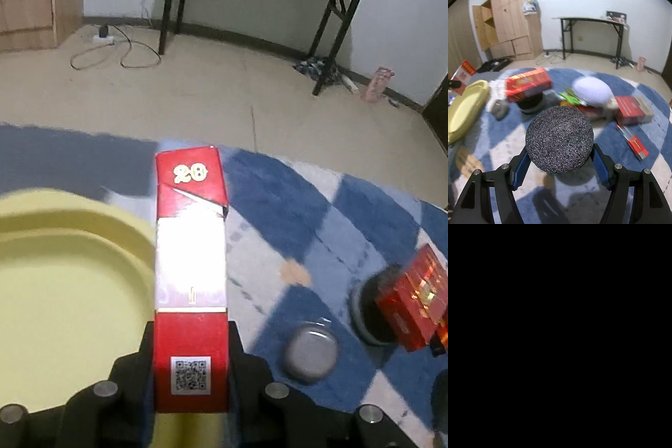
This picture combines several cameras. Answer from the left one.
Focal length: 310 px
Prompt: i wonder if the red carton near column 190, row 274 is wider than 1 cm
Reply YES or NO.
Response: YES

